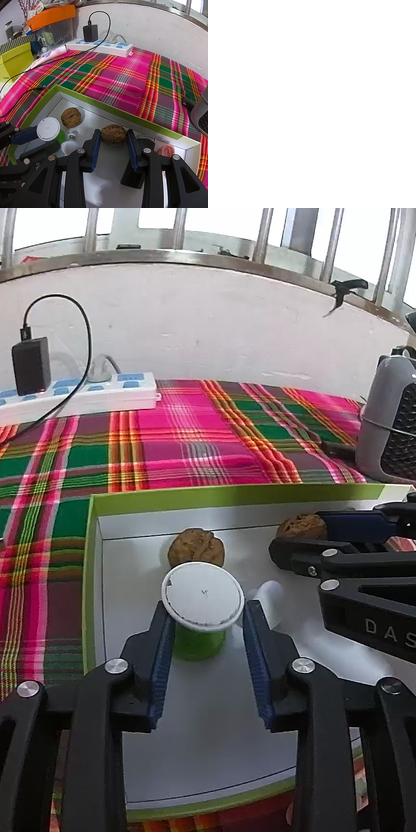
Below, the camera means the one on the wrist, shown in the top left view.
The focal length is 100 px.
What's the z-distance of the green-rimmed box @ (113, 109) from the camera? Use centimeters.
Around 11.7cm
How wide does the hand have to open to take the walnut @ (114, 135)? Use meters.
Around 0.029m
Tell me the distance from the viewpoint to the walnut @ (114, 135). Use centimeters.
Around 10.3cm
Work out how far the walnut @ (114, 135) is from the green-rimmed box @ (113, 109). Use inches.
Around 1.2in
